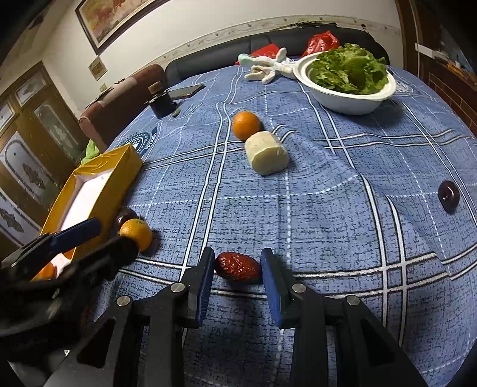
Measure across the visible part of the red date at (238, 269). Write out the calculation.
True span: about 2.0 cm
Endpoints: (237, 283), (241, 253)
Span in pixels = sqrt((241 - 237)^2 + (283 - 253)^2) = 30 px
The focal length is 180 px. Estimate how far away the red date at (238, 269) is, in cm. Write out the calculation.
Distance = focal length * true span / span in pixels = 180 * 2.0 / 30 = 12.0 cm
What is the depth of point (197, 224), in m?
0.165
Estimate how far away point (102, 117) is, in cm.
94.6
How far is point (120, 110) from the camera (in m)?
1.077
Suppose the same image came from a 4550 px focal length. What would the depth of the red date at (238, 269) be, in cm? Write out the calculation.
Distance = focal length * true span / span in pixels = 4550 * 2.0 / 30 = 303.3 cm
